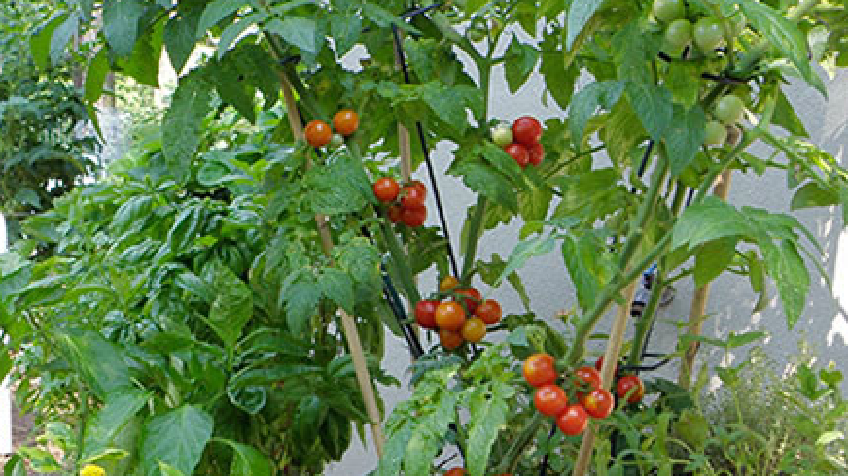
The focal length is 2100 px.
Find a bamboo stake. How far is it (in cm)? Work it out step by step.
Position in the image: (341, 311)
Endpoints: (282, 70), (380, 455)
Span in pixels = sqrt((380 - 282)^2 + (455 - 70)^2) = 397 px
Actual span ≈ 40.8 cm
Depth = focal length * actual span / span in pixels = 2100 * 40.8 / 397 = 215.8 cm
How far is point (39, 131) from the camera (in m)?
5.652
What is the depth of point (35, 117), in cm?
561.0
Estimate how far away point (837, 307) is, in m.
2.734
